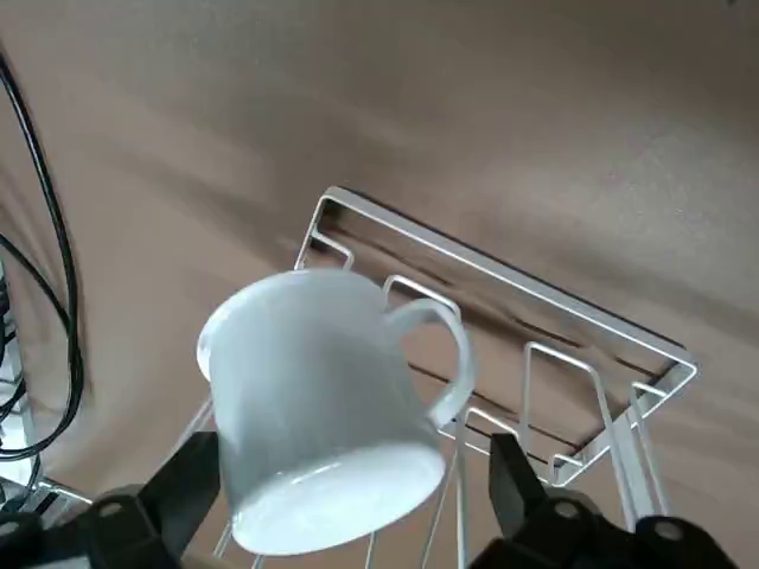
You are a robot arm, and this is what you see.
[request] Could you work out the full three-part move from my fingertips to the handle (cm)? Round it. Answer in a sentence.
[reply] For the jaws to reach the handle, they need to travel 4 cm to the right, 2 cm up and 2 cm forward.
